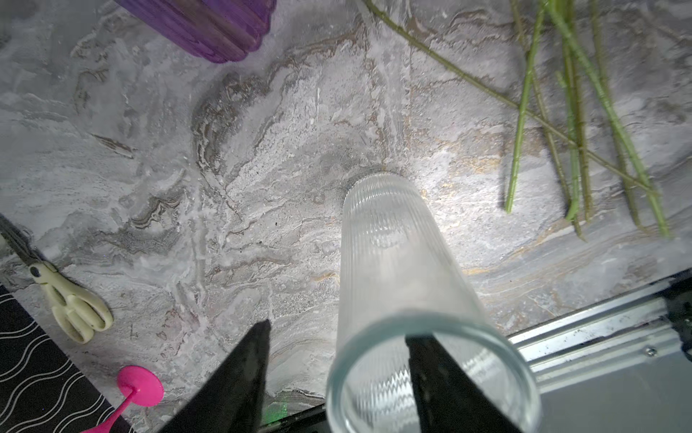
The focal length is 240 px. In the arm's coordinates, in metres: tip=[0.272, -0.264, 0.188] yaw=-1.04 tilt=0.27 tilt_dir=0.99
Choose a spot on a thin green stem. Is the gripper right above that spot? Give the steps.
Thin green stem: at (604, 80)
Spot straight below the gripper: (338, 343)
Gap right in the image ≈ 0.214 m
Gap up in the image ≈ 0.120 m
Image right, in the arm's axes = (cos(yaw), sin(yaw)) = (cos(-1.04), sin(-1.04)) = (0.506, -0.862)
Image up, in the arm's axes = (-sin(yaw), cos(yaw)) = (0.862, 0.506)
Move = gap right × image right + gap up × image up = 0.214 × (0.506, -0.862) + 0.120 × (0.862, 0.506) = (0.212, -0.124) m
New position = tip + move = (0.272, -0.264) + (0.212, -0.124) = (0.484, -0.388) m
Distance to move = √(0.212² + (-0.124)²) = 0.246 m
Lined up (within 0.02 m)? 0.246 ≥ 0.02, so no
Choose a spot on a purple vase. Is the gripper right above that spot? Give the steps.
Purple vase: at (217, 29)
Spot straight below the gripper: (338, 343)
Gap right in the image ≈ -0.109 m
Gap up in the image ≈ 0.152 m
Image right, in the arm's axes = (cos(yaw), sin(yaw)) = (cos(-1.04), sin(-1.04)) = (0.506, -0.862)
Image up, in the arm's axes = (-sin(yaw), cos(yaw)) = (0.862, 0.506)
Move = gap right × image right + gap up × image up = -0.109 × (0.506, -0.862) + 0.152 × (0.862, 0.506) = (0.076, 0.171) m
New position = tip + move = (0.272, -0.264) + (0.076, 0.171) = (0.348, -0.093) m
Distance to move = √(0.076² + 0.171²) = 0.187 m
Lined up (within 0.02 m)? 0.187 ≥ 0.02, so no
